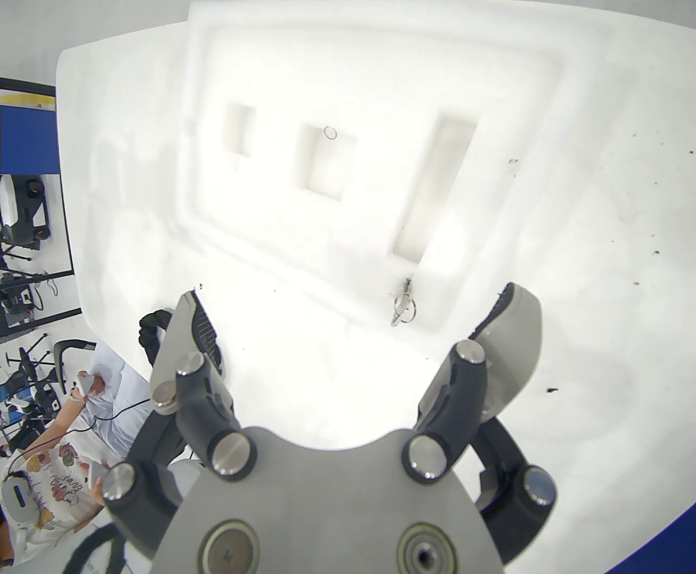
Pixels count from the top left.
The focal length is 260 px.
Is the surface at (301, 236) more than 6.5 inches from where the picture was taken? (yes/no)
yes

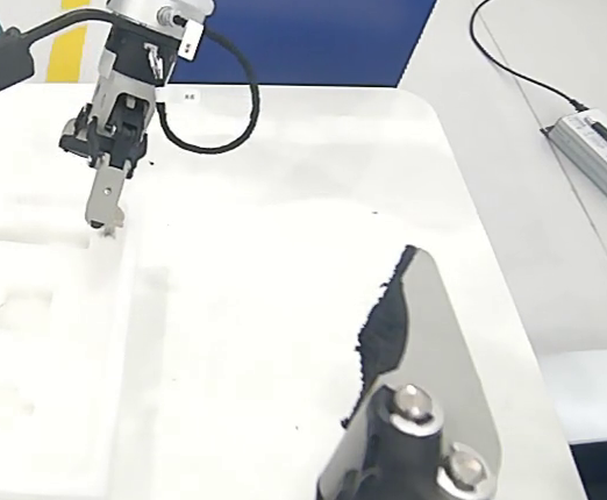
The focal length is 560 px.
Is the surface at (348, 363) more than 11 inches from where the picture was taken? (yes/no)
yes

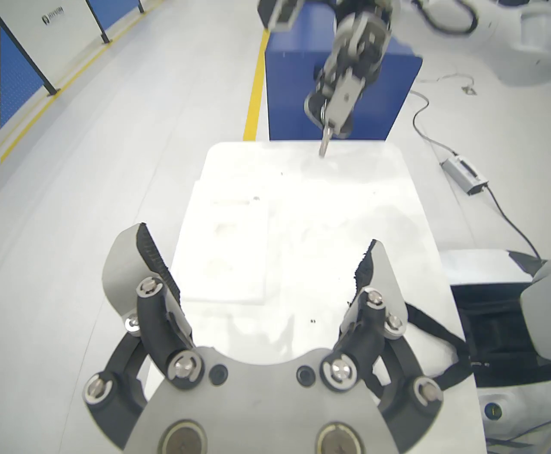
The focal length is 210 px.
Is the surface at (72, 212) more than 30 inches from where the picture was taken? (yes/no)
yes

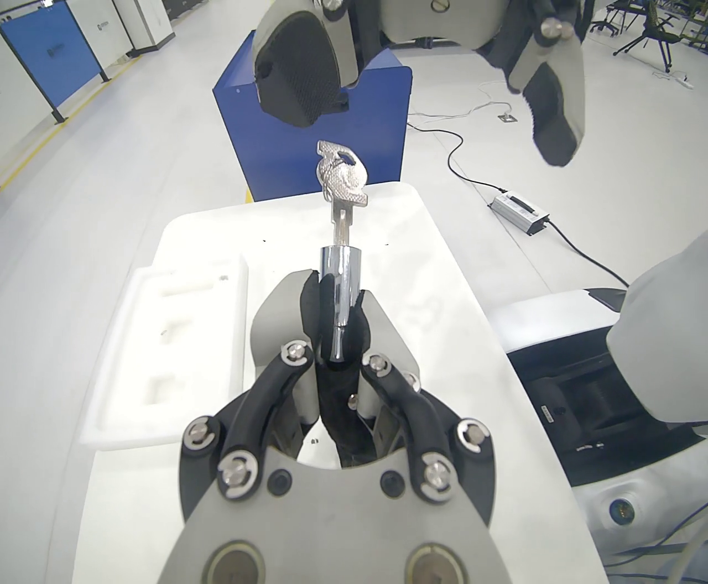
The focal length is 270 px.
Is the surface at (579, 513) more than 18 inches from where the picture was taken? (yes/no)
no

